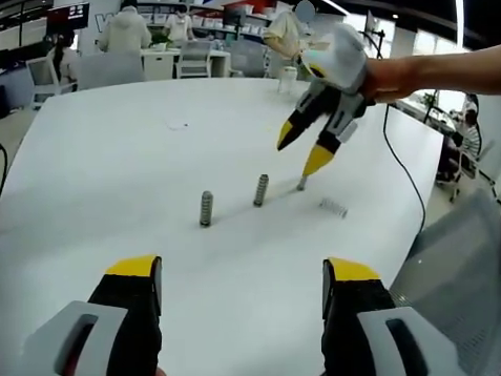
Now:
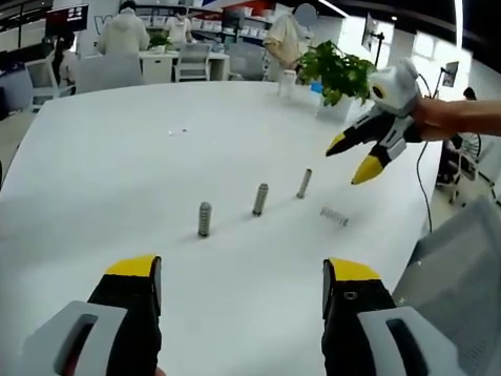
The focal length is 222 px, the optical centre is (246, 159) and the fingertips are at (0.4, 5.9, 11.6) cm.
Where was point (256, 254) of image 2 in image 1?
[257, 244]
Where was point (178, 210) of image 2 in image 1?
[178, 202]
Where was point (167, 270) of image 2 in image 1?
[168, 266]
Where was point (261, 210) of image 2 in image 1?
[261, 201]
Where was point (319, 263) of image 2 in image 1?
[318, 262]
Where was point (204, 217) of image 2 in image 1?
[206, 207]
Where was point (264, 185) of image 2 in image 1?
[264, 176]
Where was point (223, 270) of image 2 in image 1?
[224, 259]
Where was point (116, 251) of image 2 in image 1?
[117, 244]
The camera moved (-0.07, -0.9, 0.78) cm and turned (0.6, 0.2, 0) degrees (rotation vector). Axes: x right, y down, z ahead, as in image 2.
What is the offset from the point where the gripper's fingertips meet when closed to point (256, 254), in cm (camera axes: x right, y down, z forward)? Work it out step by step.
Match in image 1: (257, 244)
Lens distortion: small
With the camera's turn undone = (257, 244) rotated by (-0.6, -0.2, 0) degrees = (256, 247)
Parallax in y = 247 - 254 = -7 px, too small to triangulate
Depth: about 28.2 cm
Right of the camera: about 1.4 cm
Down from the camera: about 13.0 cm
Offset = (right, down, depth) - fingertips = (1.4, 13.0, 28.2) - (0.4, 5.9, 11.6) = (1.0, 7.1, 16.6) cm
Is that point where the fingertips would close? no
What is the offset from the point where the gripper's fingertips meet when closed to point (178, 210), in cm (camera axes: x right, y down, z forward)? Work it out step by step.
Match in image 1: (178, 202)
Lens distortion: small
With the camera's turn undone = (178, 202) rotated by (-0.6, -0.2, 0) degrees = (177, 204)
Parallax in y = 204 - 210 = -6 px, too small to triangulate
Depth: about 33.1 cm
Right of the camera: about -10.7 cm
Down from the camera: about 8.1 cm
Offset = (right, down, depth) - fingertips = (-10.7, 8.1, 33.1) - (0.4, 5.9, 11.6) = (-11.1, 2.2, 21.5) cm
Is that point where the fingertips would close? no
